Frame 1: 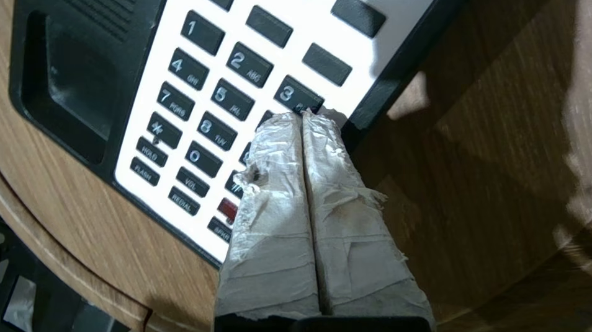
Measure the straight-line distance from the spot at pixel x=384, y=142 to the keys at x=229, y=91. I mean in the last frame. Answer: Around 68 millimetres
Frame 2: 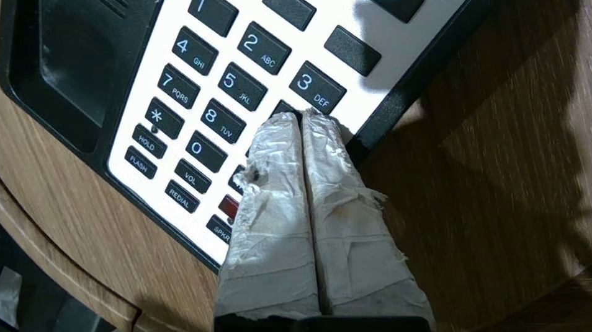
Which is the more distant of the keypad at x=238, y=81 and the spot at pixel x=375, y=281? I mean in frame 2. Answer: The keypad at x=238, y=81
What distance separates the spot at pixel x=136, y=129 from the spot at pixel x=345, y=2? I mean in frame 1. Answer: Around 99 millimetres
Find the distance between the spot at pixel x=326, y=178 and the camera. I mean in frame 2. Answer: Around 99 millimetres
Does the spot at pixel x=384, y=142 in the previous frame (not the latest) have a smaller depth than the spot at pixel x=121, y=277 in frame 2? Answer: Yes
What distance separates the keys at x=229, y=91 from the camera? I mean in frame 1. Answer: Around 133 millimetres
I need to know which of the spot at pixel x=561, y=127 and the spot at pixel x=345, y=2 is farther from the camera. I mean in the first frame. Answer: The spot at pixel x=561, y=127
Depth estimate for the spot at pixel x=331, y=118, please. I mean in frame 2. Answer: Around 116 millimetres
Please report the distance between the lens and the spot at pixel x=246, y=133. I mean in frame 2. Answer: Around 130 millimetres
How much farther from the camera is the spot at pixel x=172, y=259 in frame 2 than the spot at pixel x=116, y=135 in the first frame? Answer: 44 millimetres
